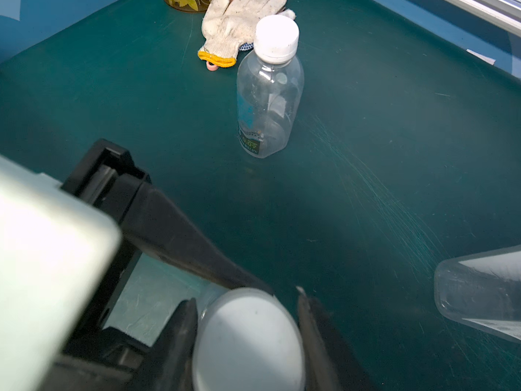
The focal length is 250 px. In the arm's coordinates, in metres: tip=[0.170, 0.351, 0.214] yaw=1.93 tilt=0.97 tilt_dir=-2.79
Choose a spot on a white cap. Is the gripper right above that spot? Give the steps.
White cap: pixel (247, 350)
Spot straight below the gripper: (241, 315)
Offset right in the image ≈ 0.002 m
Offset up in the image ≈ -0.011 m
Image right, in the arm's axes = (cos(yaw), sin(yaw)) = (cos(1.93), sin(1.93)) = (-0.352, 0.936)
Image up, in the arm's axes = (-sin(yaw), cos(yaw)) = (-0.936, -0.352)
Move = offset right × image right + offset up × image up = 0.002 × (-0.352, 0.936) + (-0.011) × (-0.936, -0.352) = (0.010, 0.006) m
Goal = tip + move = (0.170, 0.351) + (0.010, 0.006) = (0.180, 0.357) m
Distance to move = √(0.010² + 0.006²) = 0.012 m
Lined up (within 0.02 m)? 0.012 < 0.02, so yes
